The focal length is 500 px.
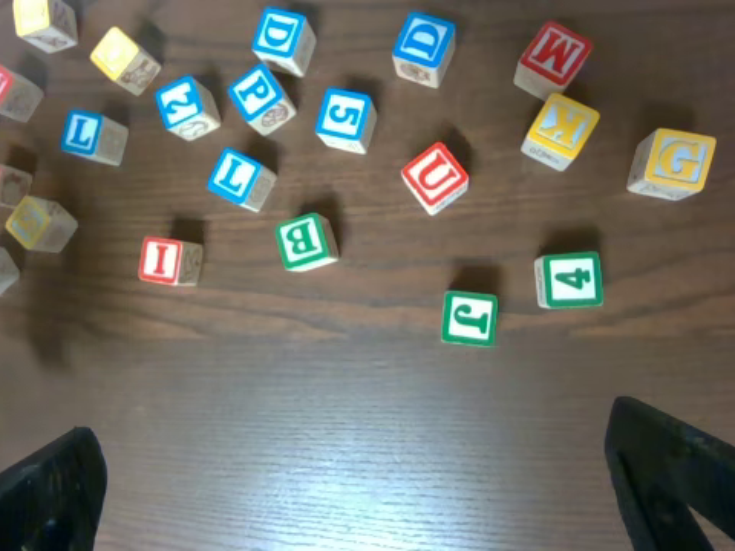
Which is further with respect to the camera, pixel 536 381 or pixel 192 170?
pixel 192 170

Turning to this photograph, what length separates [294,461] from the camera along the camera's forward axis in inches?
13.33

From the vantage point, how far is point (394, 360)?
330mm

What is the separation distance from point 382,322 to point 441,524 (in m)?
0.13

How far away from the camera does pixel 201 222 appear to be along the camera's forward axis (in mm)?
356

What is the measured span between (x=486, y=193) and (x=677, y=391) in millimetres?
163

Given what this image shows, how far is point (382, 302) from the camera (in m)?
0.33

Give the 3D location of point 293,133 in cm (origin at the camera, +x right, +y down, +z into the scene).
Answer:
(-5.3, -10.0, 34.7)

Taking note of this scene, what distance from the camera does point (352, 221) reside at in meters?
0.34

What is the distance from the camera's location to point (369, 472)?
330 millimetres

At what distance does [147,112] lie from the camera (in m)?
0.37

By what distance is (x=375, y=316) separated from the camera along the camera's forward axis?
333mm

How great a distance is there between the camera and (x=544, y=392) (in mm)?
314

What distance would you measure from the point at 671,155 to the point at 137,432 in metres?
0.39

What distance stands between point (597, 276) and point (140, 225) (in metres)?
0.31

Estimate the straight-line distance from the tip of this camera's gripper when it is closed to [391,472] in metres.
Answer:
0.25

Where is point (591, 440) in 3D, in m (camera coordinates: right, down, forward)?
(0.136, 0.100, 0.309)

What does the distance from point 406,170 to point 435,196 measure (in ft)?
0.08

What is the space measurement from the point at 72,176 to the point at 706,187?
440 mm

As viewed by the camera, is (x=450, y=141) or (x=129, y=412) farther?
(x=129, y=412)

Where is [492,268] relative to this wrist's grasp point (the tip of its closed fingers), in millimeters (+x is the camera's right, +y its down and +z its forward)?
(85, -39, 227)

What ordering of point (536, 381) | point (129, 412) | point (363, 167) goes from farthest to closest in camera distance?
point (129, 412) > point (363, 167) > point (536, 381)

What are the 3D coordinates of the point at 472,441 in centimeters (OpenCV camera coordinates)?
(6.6, 10.5, 32.0)

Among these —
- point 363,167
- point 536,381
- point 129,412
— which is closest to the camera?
point 536,381

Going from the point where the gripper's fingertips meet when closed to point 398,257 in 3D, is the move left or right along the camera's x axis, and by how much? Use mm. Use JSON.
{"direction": "right", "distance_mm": 26}

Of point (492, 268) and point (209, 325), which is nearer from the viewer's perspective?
point (492, 268)

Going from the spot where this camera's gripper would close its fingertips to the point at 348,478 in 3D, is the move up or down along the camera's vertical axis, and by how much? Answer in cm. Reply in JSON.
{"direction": "down", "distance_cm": 10.1}
